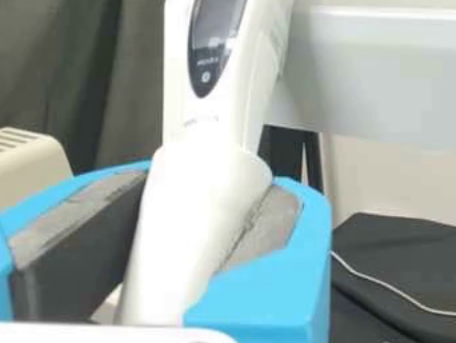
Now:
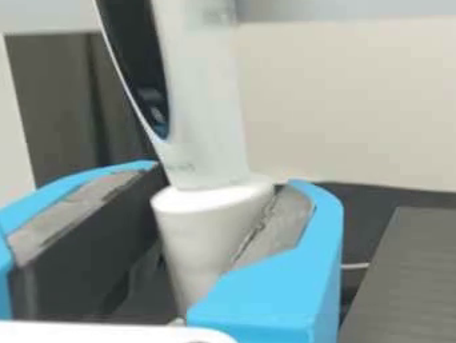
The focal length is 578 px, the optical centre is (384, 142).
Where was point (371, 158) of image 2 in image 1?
out of view
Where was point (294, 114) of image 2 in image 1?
[403, 148]
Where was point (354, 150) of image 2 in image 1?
out of view
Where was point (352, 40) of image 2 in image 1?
out of view
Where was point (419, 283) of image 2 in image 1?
out of view
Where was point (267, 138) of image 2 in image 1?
[373, 167]
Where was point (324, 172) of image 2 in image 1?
[423, 209]
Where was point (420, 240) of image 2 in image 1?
out of view
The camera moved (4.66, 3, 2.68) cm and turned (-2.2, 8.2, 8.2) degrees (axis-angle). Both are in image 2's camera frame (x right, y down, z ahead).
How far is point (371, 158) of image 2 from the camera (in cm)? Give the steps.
In image 1: out of view, so can't triangulate
Estimated depth ≈ 110.0 cm
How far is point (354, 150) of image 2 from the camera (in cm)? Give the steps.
In image 1: out of view, so can't triangulate
Estimated depth ≈ 110.5 cm
